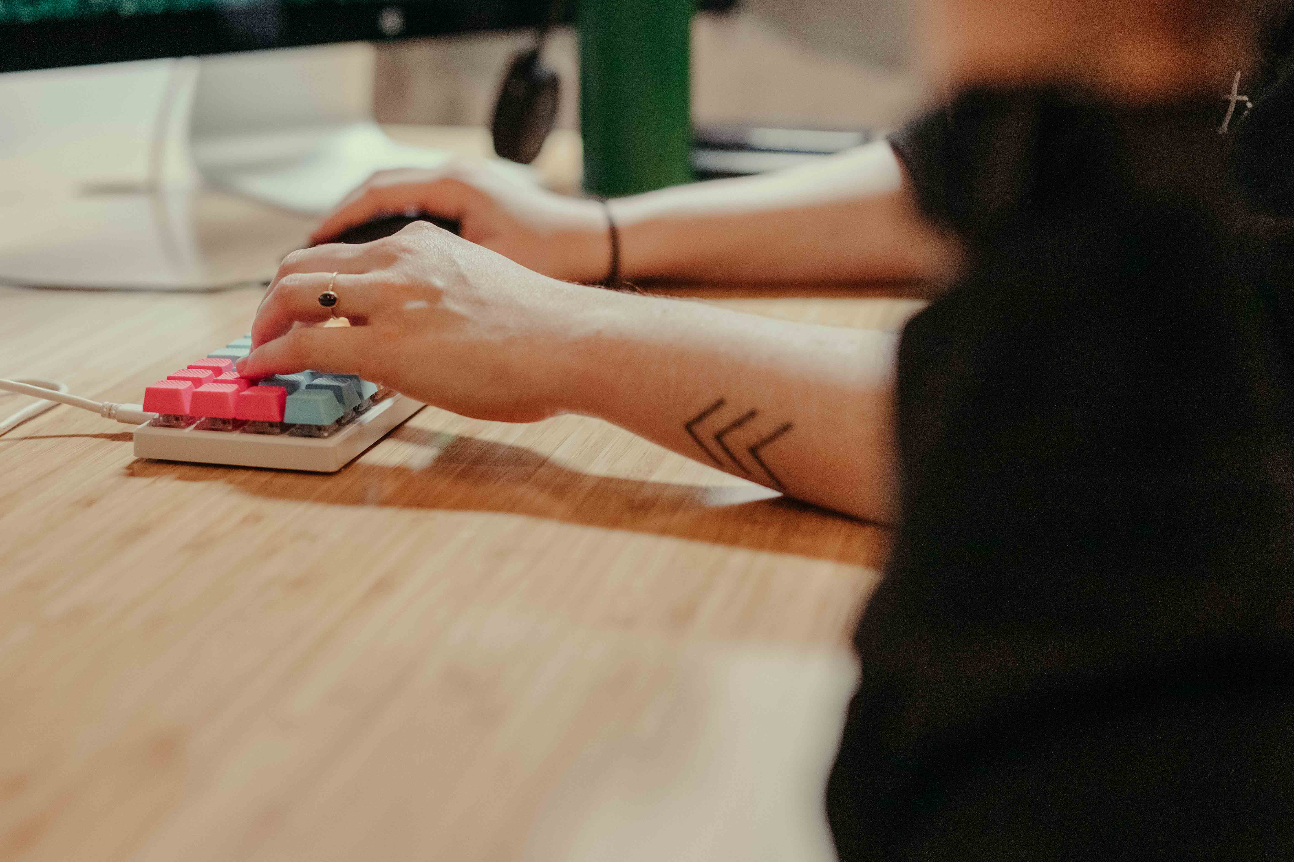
Work out how long the mechanical keyboard at (264,416) is. Measure in centimetres. Tell me briefly.

close to 11.7cm

distance from camera to the computer mouse at (392,228), in centimetres? Tell me briefly.

84.0cm from the camera.

